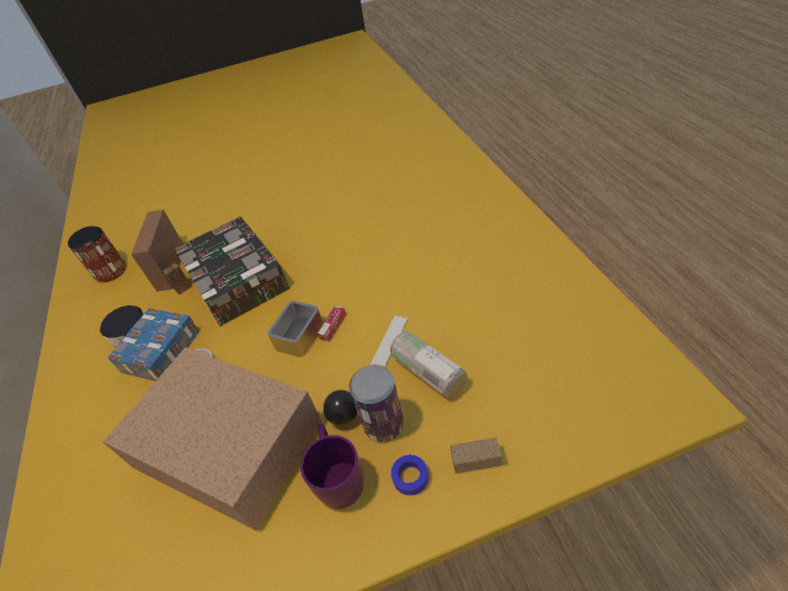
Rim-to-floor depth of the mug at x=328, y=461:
2.9 inches
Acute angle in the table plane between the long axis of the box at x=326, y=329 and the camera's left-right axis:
67 degrees
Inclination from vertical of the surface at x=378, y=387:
90 degrees
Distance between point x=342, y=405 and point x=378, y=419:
3.0 inches
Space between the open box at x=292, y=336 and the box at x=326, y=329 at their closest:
0.3 inches
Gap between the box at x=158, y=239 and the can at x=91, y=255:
3.7 inches
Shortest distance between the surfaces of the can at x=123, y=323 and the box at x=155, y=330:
0.6 inches
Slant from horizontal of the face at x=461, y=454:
1 degree
